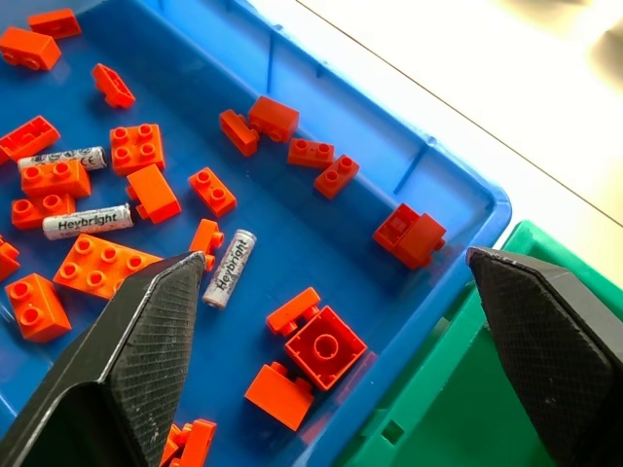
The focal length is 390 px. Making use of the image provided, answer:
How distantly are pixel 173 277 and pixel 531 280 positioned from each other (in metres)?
0.071

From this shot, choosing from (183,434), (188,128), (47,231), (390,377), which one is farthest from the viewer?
(188,128)

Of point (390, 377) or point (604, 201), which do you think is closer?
point (390, 377)

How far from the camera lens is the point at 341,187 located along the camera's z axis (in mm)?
249

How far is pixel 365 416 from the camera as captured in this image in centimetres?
14.8

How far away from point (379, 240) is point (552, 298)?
16.9 cm

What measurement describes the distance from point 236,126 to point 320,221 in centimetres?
8.5

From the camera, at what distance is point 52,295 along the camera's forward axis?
0.202 metres

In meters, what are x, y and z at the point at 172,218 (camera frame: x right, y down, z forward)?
(-0.083, -0.009, 0.237)

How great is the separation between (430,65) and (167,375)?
0.326 m

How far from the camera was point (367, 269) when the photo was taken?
23.4 centimetres

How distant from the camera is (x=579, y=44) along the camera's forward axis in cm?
34.9

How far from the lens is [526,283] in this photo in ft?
0.246

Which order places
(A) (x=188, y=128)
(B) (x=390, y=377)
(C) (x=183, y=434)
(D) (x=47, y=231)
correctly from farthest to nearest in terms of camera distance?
(A) (x=188, y=128) > (D) (x=47, y=231) > (C) (x=183, y=434) > (B) (x=390, y=377)

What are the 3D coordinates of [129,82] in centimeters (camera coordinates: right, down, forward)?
(-12.9, -10.9, 27.8)

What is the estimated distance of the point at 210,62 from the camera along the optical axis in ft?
0.932

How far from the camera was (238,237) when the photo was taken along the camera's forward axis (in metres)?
0.228

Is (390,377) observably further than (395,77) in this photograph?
No

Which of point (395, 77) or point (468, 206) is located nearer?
point (468, 206)

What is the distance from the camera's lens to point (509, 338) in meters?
0.082

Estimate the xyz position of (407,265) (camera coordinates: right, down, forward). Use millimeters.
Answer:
(61, 20, 234)

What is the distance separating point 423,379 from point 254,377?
0.305ft

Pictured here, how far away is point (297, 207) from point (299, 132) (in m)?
0.056
